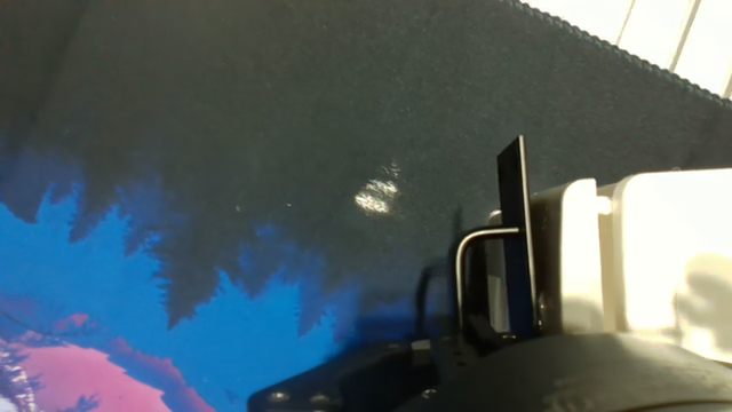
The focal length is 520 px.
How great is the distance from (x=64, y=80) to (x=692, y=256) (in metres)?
0.392

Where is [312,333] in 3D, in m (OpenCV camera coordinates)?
(-0.042, 0.087, 0.360)

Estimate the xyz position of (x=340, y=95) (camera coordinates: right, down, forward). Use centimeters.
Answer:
(-2.4, -8.0, 37.0)

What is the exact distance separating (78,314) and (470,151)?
0.295m

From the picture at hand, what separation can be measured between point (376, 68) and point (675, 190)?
237mm

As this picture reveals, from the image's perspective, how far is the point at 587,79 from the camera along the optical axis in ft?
1.229

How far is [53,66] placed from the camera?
367mm

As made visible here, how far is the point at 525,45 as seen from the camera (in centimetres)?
37.5

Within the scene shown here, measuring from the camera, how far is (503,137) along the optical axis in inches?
14.58

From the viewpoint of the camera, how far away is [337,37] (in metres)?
0.372

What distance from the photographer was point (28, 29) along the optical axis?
0.368 meters

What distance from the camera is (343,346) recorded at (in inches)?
14.18

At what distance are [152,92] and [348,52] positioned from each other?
0.141 meters

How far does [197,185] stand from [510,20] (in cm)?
25.4

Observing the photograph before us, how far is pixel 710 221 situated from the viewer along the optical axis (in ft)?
0.583

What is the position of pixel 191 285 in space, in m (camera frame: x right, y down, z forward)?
(-0.126, 0.054, 0.360)

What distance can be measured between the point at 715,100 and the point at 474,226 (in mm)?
199

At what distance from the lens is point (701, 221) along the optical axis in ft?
0.584
